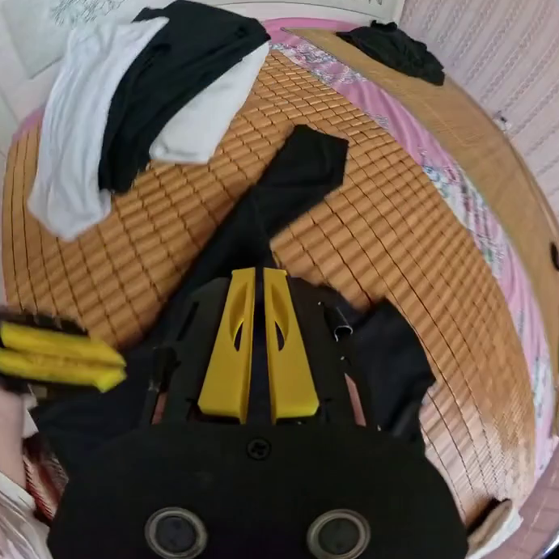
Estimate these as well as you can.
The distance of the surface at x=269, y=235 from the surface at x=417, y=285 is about 252 millimeters.
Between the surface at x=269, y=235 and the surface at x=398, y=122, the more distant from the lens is the surface at x=398, y=122.
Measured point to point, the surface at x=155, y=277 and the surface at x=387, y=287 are 331 millimeters apart.
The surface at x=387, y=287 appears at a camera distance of 323 millimeters.
